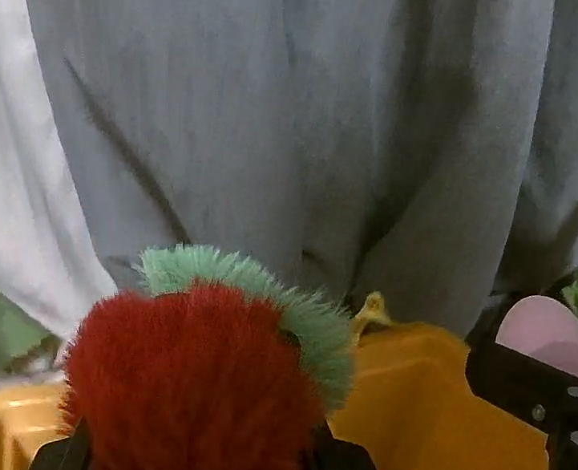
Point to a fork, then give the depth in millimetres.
not in this picture
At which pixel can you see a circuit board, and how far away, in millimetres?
can't see any circuit board
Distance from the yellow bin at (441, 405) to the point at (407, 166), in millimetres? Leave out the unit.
159
